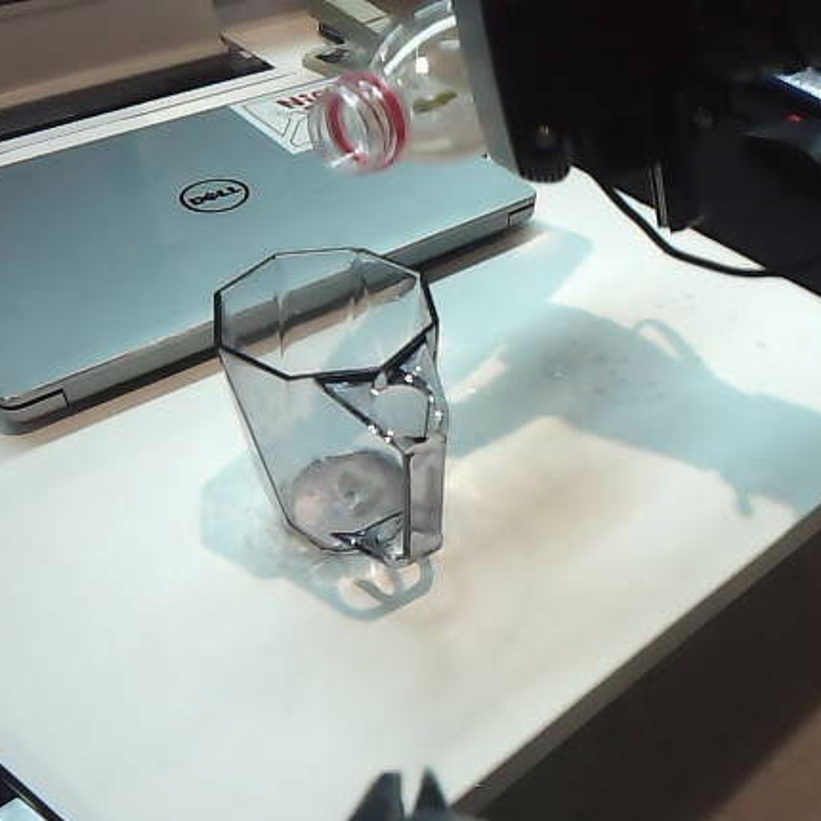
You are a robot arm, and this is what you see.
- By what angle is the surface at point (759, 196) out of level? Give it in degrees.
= 0
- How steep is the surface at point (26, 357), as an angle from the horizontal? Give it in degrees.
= 1
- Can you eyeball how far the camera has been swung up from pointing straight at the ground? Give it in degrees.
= 48
